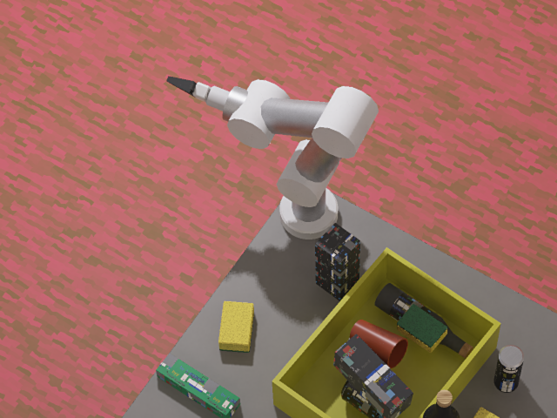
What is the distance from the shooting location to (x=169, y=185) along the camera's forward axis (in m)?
4.82

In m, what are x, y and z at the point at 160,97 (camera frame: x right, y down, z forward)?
(-0.326, -0.309, 4.964)

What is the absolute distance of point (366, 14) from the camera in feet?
16.68

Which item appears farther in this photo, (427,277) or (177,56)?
(177,56)

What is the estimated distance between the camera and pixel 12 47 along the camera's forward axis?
506.1 cm

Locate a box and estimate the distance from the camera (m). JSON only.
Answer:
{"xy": [197, 387], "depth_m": 3.821}

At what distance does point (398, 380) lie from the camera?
3674 mm

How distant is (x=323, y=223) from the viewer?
4.01 m

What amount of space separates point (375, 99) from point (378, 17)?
27.7cm

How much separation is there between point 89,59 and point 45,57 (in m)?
0.12

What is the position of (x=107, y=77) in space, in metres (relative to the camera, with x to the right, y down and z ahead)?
(-0.477, -0.368, 5.002)

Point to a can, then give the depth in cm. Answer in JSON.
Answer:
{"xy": [508, 368], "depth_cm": 372.6}

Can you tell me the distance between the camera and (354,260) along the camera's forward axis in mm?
3866

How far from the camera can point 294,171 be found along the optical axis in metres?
3.86

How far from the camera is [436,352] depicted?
12.740 ft

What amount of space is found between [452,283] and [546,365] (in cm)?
27.8

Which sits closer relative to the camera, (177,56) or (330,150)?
(330,150)

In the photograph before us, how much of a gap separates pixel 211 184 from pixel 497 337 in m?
1.23
